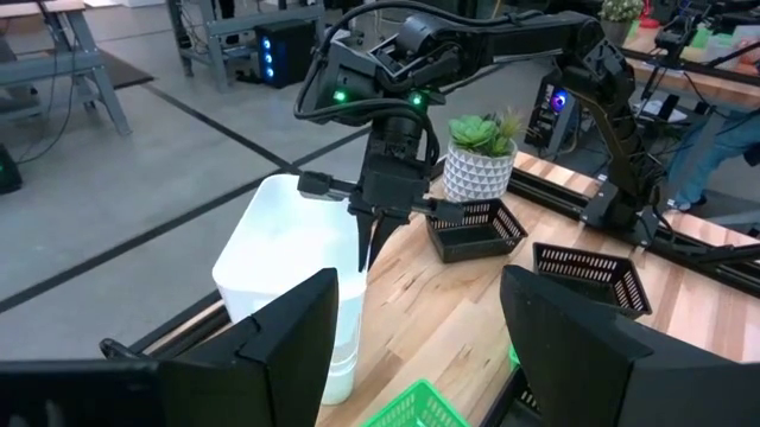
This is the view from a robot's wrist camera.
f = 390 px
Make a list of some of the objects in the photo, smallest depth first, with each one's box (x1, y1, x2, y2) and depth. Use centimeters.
- black plastic basket: [533, 243, 652, 319]; 62.1 cm
- potted succulent plant: [444, 111, 522, 202]; 72.8 cm
- green plastic basket: [690, 26, 712, 50]; 159.2 cm
- black computer tower: [525, 78, 569, 149]; 259.9 cm
- black computer tower: [255, 20, 316, 88]; 339.7 cm

